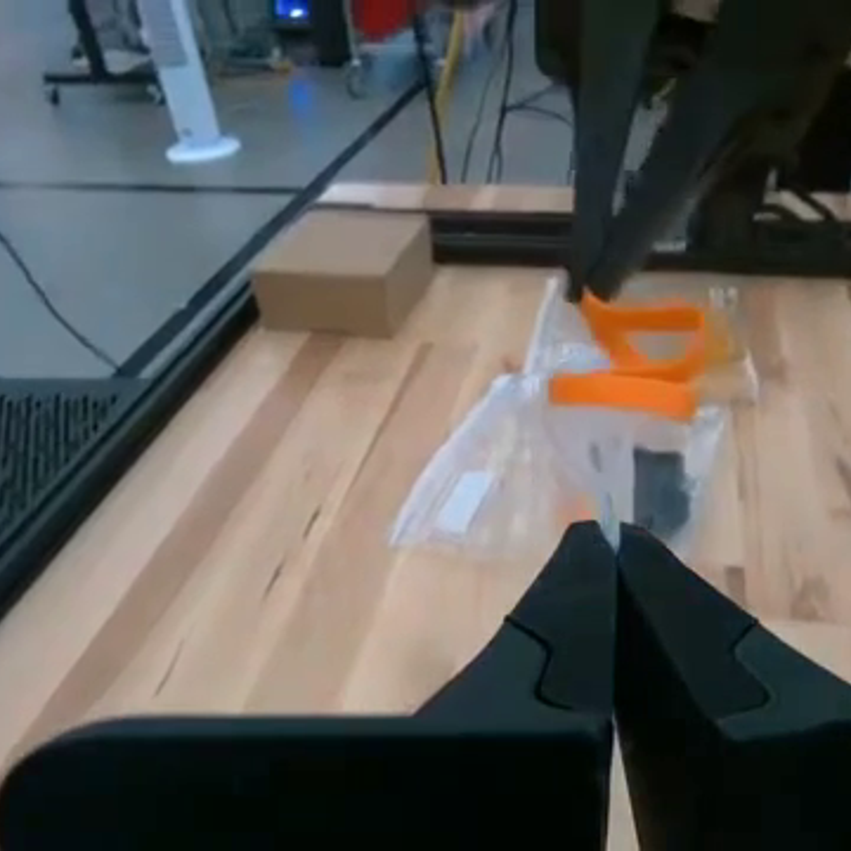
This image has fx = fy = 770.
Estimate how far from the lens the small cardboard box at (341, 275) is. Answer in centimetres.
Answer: 54.7
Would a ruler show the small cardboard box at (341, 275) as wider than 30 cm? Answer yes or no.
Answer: No.
